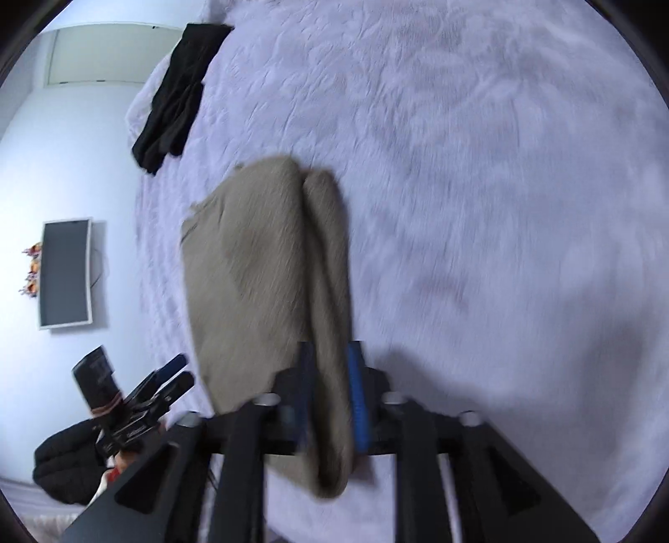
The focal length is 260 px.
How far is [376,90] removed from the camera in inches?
5.15

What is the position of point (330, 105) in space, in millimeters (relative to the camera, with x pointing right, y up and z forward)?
(1, 135, 159)

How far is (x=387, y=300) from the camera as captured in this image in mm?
146

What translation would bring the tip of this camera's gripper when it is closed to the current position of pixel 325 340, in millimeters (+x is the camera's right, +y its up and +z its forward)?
(-4, 1, 31)

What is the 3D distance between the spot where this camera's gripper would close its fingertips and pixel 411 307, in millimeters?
50

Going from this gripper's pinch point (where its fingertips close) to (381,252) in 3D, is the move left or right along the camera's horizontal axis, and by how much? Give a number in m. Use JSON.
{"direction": "right", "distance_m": 0.029}

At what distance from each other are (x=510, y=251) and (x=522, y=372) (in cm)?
5.7

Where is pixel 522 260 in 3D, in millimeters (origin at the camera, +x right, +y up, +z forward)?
(85, 11, 91)

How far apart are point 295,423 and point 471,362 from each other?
0.090m

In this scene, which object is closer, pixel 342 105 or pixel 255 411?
pixel 255 411

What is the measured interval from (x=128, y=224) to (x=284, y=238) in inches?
78.35

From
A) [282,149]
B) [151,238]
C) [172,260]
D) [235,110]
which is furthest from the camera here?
[151,238]

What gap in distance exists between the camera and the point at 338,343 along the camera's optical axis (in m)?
0.159

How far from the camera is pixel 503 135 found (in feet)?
0.283

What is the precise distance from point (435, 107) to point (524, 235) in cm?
8.2

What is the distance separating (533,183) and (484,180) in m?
0.025

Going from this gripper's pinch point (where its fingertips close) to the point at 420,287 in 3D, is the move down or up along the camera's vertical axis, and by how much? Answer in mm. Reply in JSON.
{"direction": "up", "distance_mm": 35}

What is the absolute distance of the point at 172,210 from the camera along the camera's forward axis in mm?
450

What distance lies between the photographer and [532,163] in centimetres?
8.0

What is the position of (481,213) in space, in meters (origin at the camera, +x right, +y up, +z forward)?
(0.071, 0.033, 0.103)

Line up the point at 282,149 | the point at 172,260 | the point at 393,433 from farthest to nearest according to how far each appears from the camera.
the point at 172,260 > the point at 282,149 > the point at 393,433

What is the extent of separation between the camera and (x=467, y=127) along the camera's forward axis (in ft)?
0.322

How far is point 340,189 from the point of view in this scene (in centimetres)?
16.4

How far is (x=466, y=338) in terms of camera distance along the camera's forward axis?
113 millimetres

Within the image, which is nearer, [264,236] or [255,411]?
[255,411]

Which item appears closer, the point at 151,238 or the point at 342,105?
the point at 342,105

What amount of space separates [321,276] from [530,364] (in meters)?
0.133
